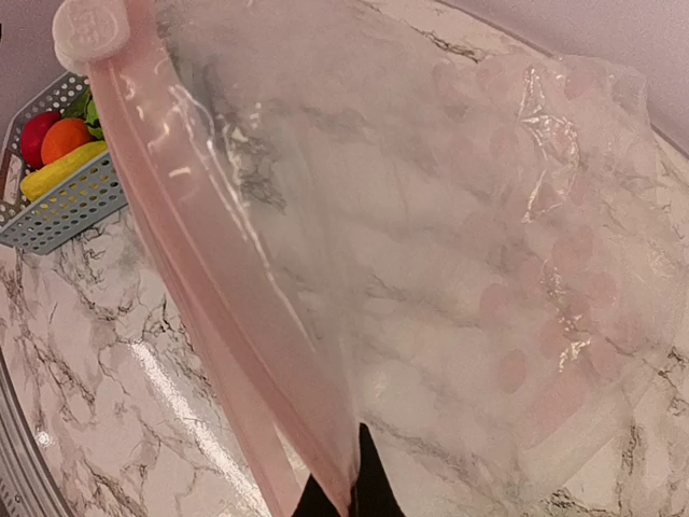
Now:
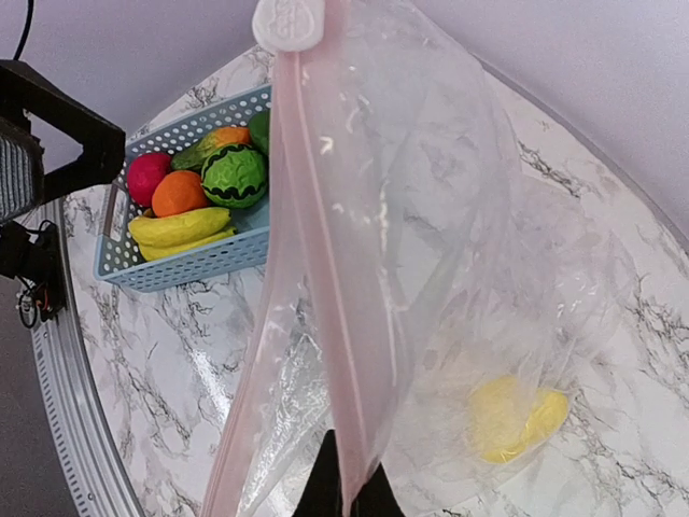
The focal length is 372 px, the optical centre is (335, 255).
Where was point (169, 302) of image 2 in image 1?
[66, 257]
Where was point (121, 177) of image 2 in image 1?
[15, 143]
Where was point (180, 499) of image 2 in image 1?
[96, 478]
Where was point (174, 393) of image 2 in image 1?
[76, 354]
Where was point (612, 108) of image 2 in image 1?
out of view
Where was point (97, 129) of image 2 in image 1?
moved
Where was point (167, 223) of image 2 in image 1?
[51, 167]
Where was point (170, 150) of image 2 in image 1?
[62, 108]
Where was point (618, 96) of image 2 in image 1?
out of view
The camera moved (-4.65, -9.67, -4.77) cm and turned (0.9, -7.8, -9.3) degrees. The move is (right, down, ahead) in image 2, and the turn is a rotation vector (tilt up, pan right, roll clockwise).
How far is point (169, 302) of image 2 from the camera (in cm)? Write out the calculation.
Same point in image 1: (66, 257)
Lens distortion: too large to triangulate
Depth ≈ 43.8 cm
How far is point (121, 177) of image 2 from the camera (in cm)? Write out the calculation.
Same point in image 1: (15, 143)
Lens distortion: too large to triangulate
Depth ≈ 45.4 cm
